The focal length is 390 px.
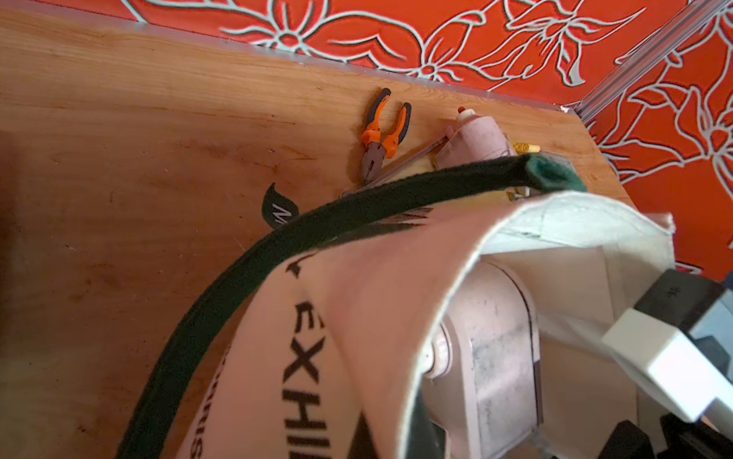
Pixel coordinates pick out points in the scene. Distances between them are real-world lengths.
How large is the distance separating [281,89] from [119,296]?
0.254m

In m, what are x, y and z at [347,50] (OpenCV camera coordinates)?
(-0.025, -0.231, 0.513)

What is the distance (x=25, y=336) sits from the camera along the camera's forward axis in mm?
250

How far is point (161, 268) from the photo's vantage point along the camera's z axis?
298 millimetres

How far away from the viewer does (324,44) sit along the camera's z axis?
49.3 centimetres

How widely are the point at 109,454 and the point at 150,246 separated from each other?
12.2 cm

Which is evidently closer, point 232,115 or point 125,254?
point 125,254

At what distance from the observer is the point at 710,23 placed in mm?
624

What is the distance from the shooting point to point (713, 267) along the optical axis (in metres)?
0.669

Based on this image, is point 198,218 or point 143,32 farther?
point 143,32

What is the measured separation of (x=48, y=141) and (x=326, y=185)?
223 millimetres

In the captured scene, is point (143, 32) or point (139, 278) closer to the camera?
point (139, 278)

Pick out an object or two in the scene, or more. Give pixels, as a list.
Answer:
- green strap (246, 264)

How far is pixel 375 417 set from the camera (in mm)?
80

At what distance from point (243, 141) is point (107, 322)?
0.590ft

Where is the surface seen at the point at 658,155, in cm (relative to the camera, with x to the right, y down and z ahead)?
(57.3, -13.7, 72.1)

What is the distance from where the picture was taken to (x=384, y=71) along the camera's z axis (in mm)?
544

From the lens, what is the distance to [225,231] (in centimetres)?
33.2
